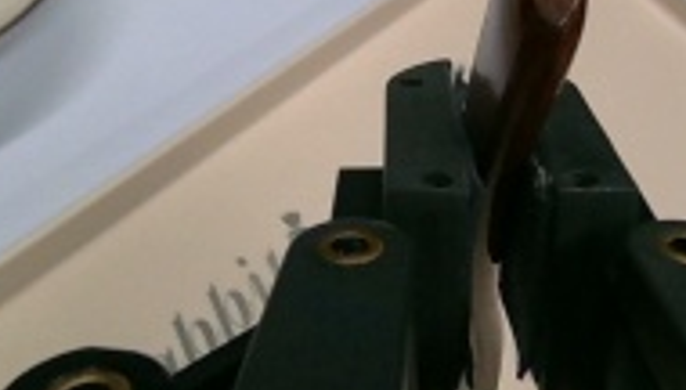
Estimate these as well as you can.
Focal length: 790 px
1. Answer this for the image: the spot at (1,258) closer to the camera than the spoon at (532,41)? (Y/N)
N
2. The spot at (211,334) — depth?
It's 0.232 meters away.
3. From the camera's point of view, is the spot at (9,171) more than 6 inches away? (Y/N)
Y
